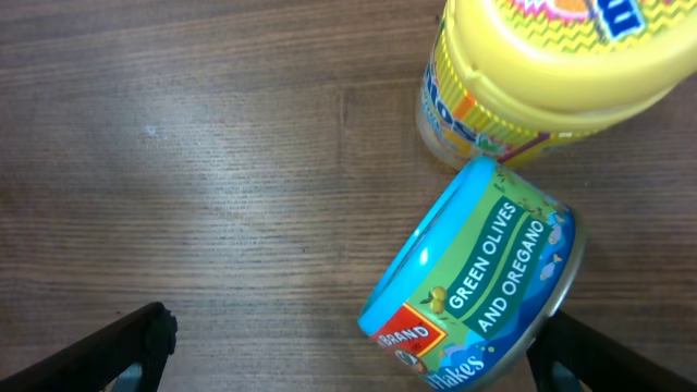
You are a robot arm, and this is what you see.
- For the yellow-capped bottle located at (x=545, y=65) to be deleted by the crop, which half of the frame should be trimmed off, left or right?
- right
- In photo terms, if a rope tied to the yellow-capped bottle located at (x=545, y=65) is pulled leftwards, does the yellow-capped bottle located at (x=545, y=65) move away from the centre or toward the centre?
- toward the centre
